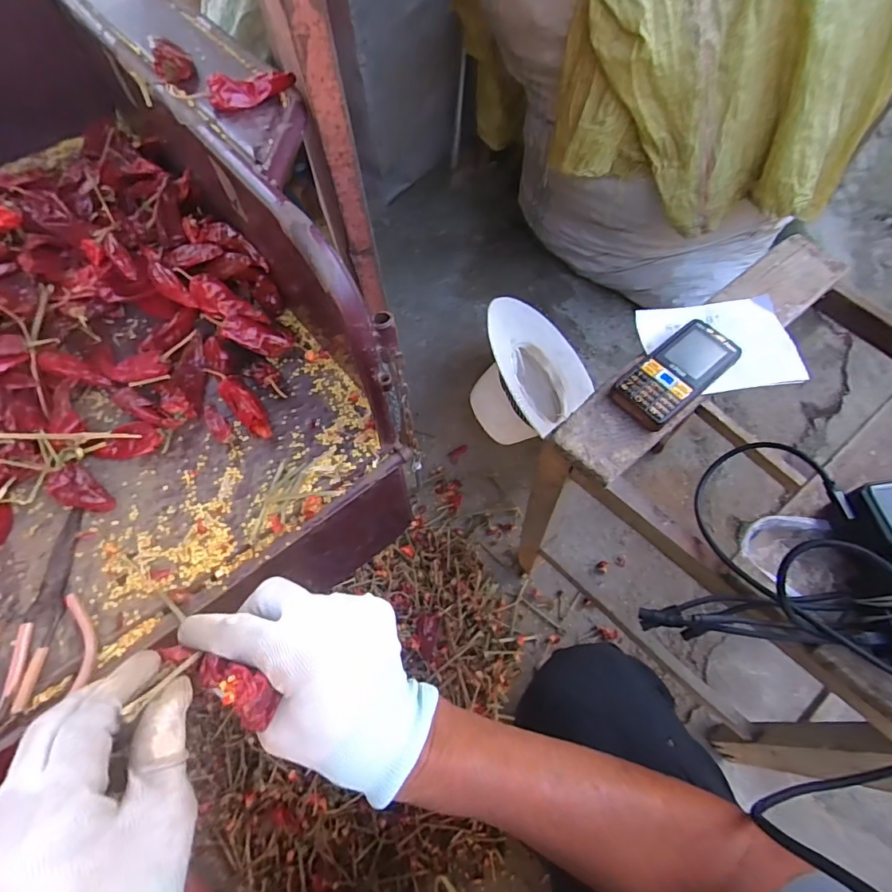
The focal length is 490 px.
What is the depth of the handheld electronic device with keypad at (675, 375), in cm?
45.8
